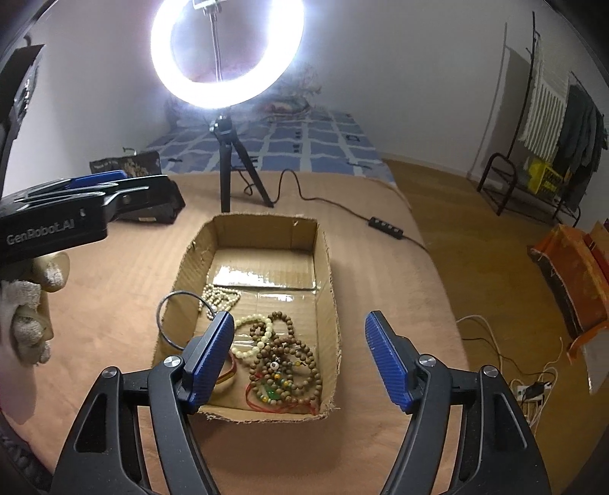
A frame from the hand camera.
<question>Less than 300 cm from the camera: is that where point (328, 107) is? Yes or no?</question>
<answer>Yes</answer>
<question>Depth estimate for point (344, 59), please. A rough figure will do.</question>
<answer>About 107 cm</answer>
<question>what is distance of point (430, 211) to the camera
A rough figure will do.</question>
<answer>About 113 cm</answer>
